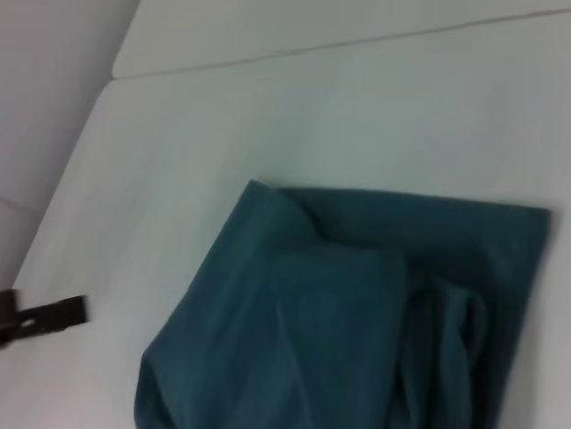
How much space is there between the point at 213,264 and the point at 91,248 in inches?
10.65

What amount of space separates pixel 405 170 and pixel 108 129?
47.7 cm

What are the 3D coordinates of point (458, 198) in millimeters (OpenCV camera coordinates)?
(110, -10, 354)

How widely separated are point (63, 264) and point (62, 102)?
0.899ft

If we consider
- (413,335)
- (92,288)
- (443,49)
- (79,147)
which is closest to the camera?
(413,335)

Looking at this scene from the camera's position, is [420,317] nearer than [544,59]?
Yes

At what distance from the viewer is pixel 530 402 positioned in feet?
0.92

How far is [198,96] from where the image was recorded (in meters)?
0.62

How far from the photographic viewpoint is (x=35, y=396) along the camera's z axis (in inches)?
23.79

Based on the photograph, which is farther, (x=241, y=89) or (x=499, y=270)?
(x=241, y=89)

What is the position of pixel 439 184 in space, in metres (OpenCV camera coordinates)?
(0.102, -0.020, 0.368)

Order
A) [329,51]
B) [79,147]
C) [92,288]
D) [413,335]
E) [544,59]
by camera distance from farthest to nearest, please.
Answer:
[79,147] > [92,288] > [329,51] > [544,59] > [413,335]

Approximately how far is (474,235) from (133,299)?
0.35 meters

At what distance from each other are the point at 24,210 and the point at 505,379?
0.74 meters

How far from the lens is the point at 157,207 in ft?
1.93

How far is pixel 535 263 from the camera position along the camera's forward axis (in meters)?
0.30

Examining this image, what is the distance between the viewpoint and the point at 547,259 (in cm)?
30.3

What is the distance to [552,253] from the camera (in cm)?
30.3

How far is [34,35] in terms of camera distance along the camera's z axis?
789mm

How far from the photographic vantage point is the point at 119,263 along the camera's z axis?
23.41 inches

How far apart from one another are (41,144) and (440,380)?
715 mm

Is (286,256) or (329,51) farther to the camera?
(329,51)

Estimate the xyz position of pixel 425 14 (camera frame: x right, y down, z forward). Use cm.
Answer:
(10.9, -15.5, 43.7)
